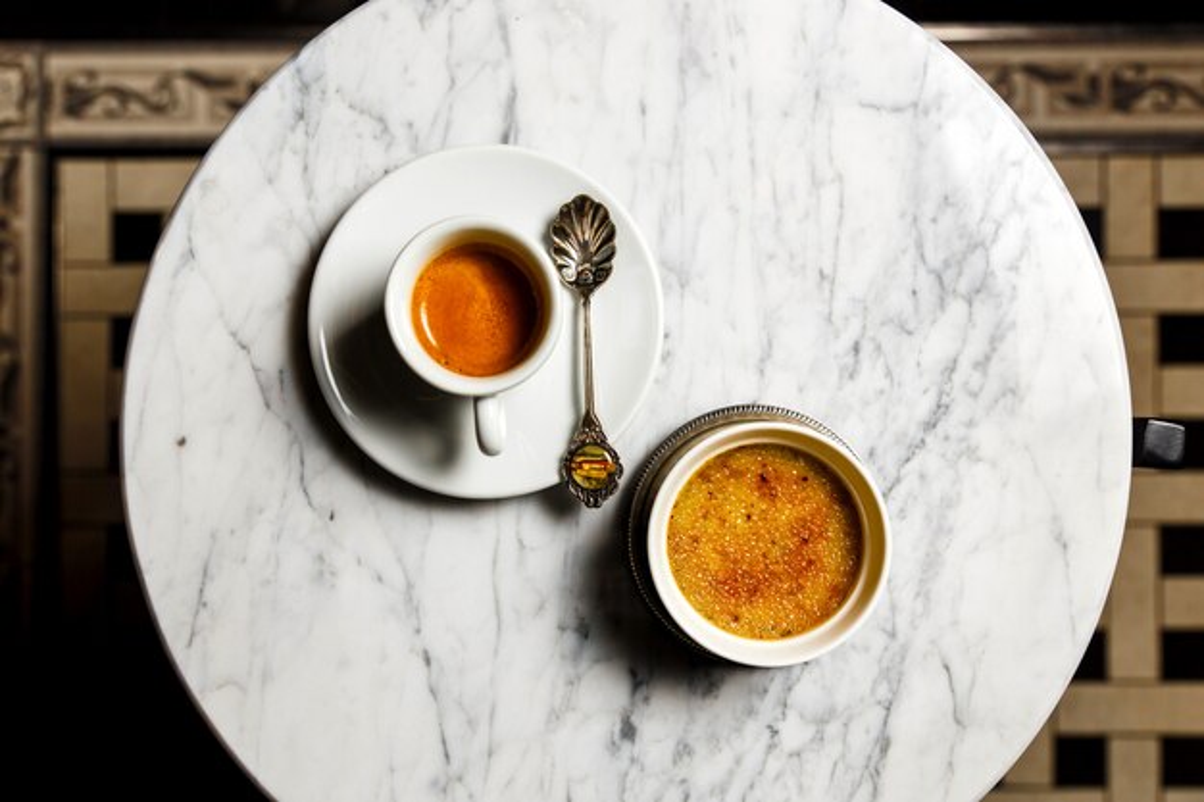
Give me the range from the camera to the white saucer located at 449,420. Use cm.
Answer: Looks like 63.4 cm.
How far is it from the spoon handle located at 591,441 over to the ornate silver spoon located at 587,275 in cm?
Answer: The distance is about 5.8 cm.
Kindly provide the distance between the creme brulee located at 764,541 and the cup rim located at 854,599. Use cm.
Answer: Around 3.7 cm, point to point.
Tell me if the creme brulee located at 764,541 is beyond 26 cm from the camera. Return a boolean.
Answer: True
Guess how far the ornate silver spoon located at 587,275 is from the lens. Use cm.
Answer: Roughly 62.9 cm.
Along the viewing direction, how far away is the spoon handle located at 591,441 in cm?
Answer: Roughly 62.5 cm.
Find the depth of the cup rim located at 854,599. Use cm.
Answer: It's 62.0 cm away.
